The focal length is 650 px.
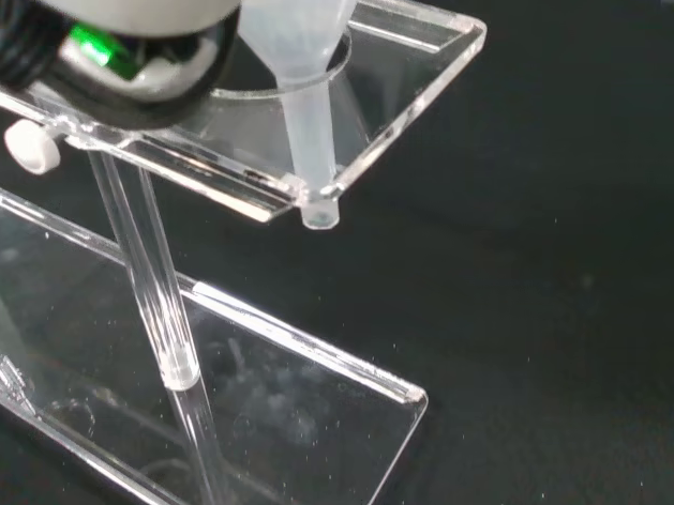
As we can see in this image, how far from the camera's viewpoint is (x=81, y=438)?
0.277 m

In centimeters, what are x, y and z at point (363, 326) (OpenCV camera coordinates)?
(1.3, 3.7, 32.2)

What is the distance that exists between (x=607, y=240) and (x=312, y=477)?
0.215 m

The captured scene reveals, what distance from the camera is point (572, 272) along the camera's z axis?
349mm

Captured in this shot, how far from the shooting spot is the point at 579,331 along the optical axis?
320 millimetres

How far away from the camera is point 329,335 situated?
318 mm

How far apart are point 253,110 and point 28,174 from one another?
33.2 centimetres

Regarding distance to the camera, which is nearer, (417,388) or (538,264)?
(417,388)

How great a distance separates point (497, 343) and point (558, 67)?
28.3cm

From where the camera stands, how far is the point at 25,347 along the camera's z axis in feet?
1.021

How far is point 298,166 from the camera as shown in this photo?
116 mm

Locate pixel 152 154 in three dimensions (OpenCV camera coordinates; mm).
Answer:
(-35, -19, 125)

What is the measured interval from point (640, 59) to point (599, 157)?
0.482 ft

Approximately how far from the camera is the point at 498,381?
29.9 centimetres

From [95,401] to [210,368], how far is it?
0.050 meters

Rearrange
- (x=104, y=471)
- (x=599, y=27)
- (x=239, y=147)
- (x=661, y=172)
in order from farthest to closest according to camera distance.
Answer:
(x=599, y=27), (x=661, y=172), (x=104, y=471), (x=239, y=147)

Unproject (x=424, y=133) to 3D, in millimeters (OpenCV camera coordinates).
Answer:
(60, -81, 444)

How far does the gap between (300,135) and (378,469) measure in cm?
18.3

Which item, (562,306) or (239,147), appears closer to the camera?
(239,147)

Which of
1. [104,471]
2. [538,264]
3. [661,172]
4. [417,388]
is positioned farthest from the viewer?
[661,172]

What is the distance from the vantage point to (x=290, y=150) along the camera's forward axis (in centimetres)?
11.9

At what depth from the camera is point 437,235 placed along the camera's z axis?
369 mm

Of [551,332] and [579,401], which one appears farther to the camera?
[551,332]
